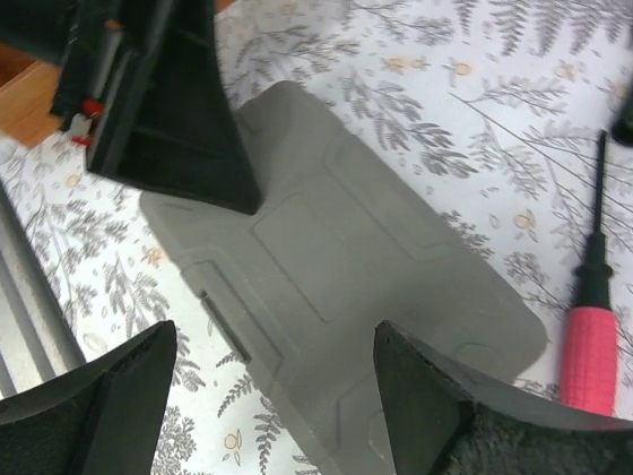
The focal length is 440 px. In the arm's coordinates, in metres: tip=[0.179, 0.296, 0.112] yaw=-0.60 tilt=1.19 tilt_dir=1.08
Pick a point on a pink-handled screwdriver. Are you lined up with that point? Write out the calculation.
Pink-handled screwdriver: pixel (589, 364)
Where the gripper would land if it went straight down: (305, 353)
Error right in the picture ≈ 0.126 m
Error up in the picture ≈ -0.006 m
Picture right, in the arm's axes = (cos(yaw), sin(yaw)) = (cos(-0.60), sin(-0.60)) = (0.825, -0.565)
Picture up, in the arm's axes = (-sin(yaw), cos(yaw)) = (0.565, 0.825)
Move = error right × picture right + error up × picture up = 0.126 × (0.825, -0.565) + (-0.006) × (0.565, 0.825) = (0.101, -0.076) m
Goal = tip + move = (0.179, 0.296) + (0.101, -0.076) = (0.280, 0.220) m
Distance to move = √(0.101² + (-0.076)²) = 0.126 m
Lined up (within 0.02 m)? 0.126 ≥ 0.02, so no
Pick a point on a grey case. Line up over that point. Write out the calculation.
Grey case: pixel (345, 251)
Where the gripper would land if it went straight down: (305, 353)
Error right in the picture ≈ 0.020 m
Error up in the picture ≈ 0.047 m
Picture right, in the arm's axes = (cos(yaw), sin(yaw)) = (cos(-0.60), sin(-0.60)) = (0.825, -0.565)
Picture up, in the arm's axes = (-sin(yaw), cos(yaw)) = (0.565, 0.825)
Move = error right × picture right + error up × picture up = 0.020 × (0.825, -0.565) + 0.047 × (0.565, 0.825) = (0.043, 0.027) m
Goal = tip + move = (0.179, 0.296) + (0.043, 0.027) = (0.222, 0.323) m
Distance to move = √(0.043² + 0.027²) = 0.051 m
Already lined up (within 0.02 m)? 0.051 ≥ 0.02, so no
